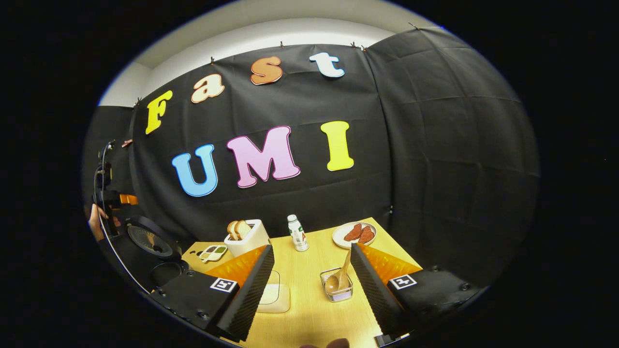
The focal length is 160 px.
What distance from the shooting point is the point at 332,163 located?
0.882 m

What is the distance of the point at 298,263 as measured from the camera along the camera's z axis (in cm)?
55.2

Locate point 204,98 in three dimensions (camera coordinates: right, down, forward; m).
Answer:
(-0.677, -0.571, 0.696)

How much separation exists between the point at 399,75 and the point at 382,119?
16.08 inches

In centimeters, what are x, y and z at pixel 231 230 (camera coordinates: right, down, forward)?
(-32.5, 24.7, 55.0)

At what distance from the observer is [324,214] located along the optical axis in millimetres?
919

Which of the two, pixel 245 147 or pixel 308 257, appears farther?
pixel 245 147

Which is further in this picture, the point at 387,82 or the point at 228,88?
the point at 387,82

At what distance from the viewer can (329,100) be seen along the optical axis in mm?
827

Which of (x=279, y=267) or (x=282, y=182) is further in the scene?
(x=282, y=182)

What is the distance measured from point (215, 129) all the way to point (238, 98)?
24.4 cm

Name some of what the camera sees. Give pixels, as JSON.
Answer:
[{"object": "clear chopstick holder", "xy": [337, 287]}]

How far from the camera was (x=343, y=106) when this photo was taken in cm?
84.5

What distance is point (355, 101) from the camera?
0.852 m

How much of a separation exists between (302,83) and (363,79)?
0.444m

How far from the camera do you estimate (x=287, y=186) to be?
2.822 feet

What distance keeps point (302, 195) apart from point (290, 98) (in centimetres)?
64.0

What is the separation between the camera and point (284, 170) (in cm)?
84.5
